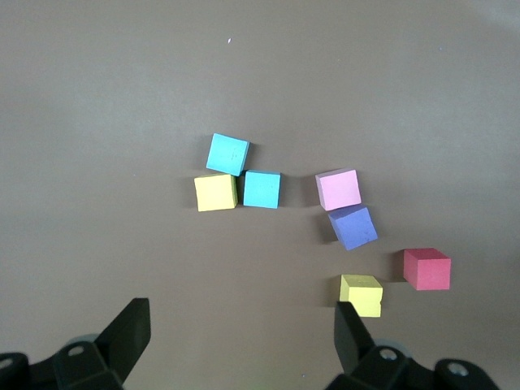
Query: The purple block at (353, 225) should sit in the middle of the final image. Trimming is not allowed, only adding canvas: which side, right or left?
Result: right
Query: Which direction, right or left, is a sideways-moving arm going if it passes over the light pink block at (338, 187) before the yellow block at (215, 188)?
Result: left
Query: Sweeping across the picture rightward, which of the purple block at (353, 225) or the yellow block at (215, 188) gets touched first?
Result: the yellow block
